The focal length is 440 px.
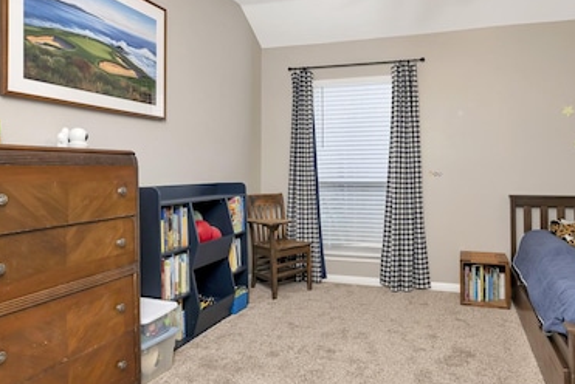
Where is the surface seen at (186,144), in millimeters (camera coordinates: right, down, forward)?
(-793, -379, 3450)

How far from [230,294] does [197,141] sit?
126 centimetres

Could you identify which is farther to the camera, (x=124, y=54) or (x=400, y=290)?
(x=400, y=290)

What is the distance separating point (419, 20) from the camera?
4.05 metres

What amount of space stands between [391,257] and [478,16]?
7.76ft

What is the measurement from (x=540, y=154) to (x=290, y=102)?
8.02 feet

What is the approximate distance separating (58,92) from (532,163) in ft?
12.4

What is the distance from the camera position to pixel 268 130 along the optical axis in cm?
472

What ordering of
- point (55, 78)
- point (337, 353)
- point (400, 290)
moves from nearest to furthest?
point (55, 78) → point (337, 353) → point (400, 290)

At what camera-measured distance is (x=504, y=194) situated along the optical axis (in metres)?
3.99

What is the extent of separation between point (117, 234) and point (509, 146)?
3.47 m

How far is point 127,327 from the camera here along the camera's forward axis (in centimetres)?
212

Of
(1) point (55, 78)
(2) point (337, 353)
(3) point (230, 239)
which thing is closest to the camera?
(1) point (55, 78)

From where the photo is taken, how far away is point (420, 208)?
4104 mm

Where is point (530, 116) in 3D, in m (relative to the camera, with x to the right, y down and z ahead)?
(2.21, -0.69, 3.89)

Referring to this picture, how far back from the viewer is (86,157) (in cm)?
189

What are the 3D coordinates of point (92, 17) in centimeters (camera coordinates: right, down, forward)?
(-111, -100, 248)

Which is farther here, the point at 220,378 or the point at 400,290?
the point at 400,290

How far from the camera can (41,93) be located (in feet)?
7.24

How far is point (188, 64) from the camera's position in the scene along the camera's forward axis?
3.43 metres

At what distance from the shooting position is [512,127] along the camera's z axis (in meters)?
3.95

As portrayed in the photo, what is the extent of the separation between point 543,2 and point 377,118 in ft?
5.66
